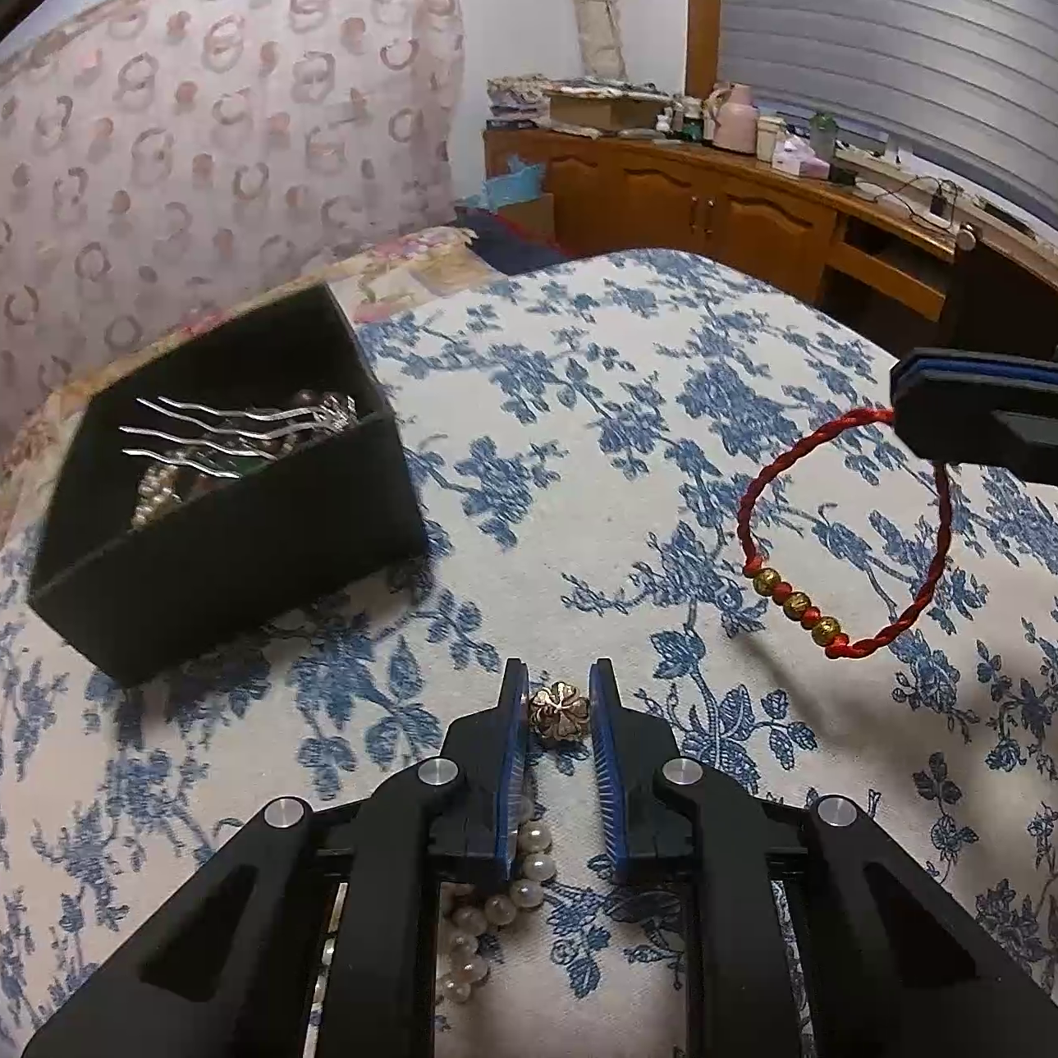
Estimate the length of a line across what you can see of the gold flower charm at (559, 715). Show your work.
Physical size ≈ 1.7 cm
Opposite edges: (559, 681), (559, 744)
Size in the image = 744 - 681 = 63 px
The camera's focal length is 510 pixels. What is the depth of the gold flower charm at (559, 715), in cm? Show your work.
Distance from the camera = focal length * physical size / size in the image = 510 * 1.7 / 63 = 13.8 cm
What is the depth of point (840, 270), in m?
0.944
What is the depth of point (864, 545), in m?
0.165
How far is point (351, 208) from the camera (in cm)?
149.7
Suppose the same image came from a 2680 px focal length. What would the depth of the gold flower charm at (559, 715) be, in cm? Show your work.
Distance from the camera = focal length * physical size / size in the image = 2680 * 1.7 / 63 = 72.3 cm
